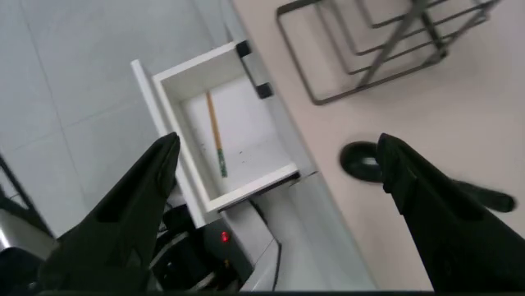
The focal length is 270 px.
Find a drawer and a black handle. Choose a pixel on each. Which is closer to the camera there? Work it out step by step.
Drawer: at (261, 167), depth ~ 68.1 cm
Black handle: at (259, 87), depth ~ 42.4 cm
Depths: 42.4 < 68.1
Answer: black handle
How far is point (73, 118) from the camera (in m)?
1.13
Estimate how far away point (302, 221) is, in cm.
85.5
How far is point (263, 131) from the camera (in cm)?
69.5
